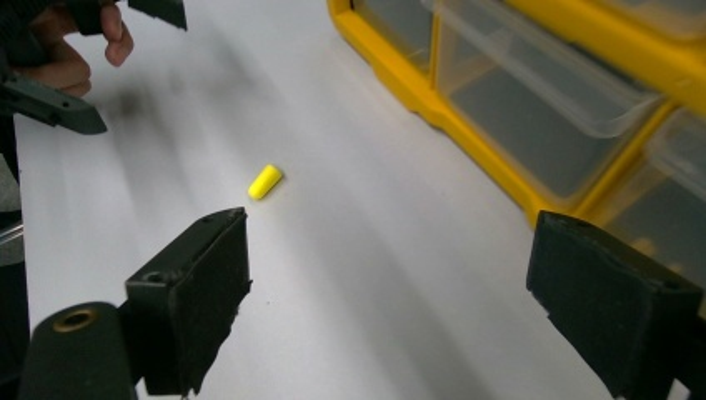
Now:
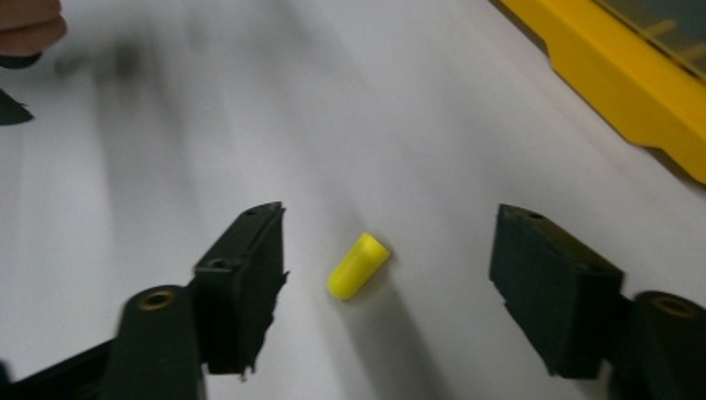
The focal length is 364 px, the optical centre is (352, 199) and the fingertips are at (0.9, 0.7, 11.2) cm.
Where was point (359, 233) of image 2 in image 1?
[266, 165]
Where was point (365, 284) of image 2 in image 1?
[269, 191]
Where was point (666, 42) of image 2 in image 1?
[415, 61]
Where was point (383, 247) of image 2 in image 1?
[279, 171]
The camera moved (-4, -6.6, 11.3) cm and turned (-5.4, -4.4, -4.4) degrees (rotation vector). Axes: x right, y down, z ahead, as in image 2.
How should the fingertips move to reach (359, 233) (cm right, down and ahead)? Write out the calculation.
In image 1: (266, 165)
Lens distortion: small
With the camera's turn undone = (266, 165) rotated by (5.4, 4.4, 4.4) degrees = (298, 125)
Disparity in y = 125 - 233 = -108 px
Pixels from centre = 125 - 199 = -74 px
Depth = (focal length * move down - pixels from centre * move ahead) / disparity = (364 * (-6.6) - (-74) * 11.3) / (-108) = (-2402.4 - (-836.2)) / (-108) = -1566.2 / (-108) = 14.5 cm
Right of the camera = (x - centre x) * depth / focal length = (359 - 352) * 14.5 / 364 = 0.3 cm
Down from the camera = (y - centre y) * depth / focal length = (233 - 199) * 14.5 / 364 = 1.4 cm
Offset = (right, down, depth) - fingertips = (0.3, 1.4, 14.5) - (0.9, 0.7, 11.2) = (-0.6, 0.7, 3.3) cm
If I closed now, would that point be between the fingertips? no
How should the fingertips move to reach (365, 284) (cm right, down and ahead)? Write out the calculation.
In image 1: (269, 191)
Lens distortion: small
With the camera's turn undone = (269, 191) rotated by (5.4, 4.4, 4.4) degrees = (300, 152)
Disparity in y = 152 - 284 = -132 px
Pixels from centre = 152 - 199 = -47 px
Depth = (focal length * move down - pixels from centre * move ahead) / disparity = (364 * (-6.6) - (-47) * 11.3) / (-132) = (-2402.4 - (-531.1)) / (-132) = -1871.3 / (-132) = 14.2 cm
Right of the camera = (x - centre x) * depth / focal length = (365 - 352) * 14.2 / 364 = 0.5 cm
Down from the camera = (y - centre y) * depth / focal length = (284 - 199) * 14.2 / 364 = 3.3 cm
Offset = (right, down, depth) - fingertips = (0.5, 3.3, 14.2) - (0.9, 0.7, 11.2) = (-0.4, 2.6, 3.0) cm
If I closed now, would that point be between the fingertips? no
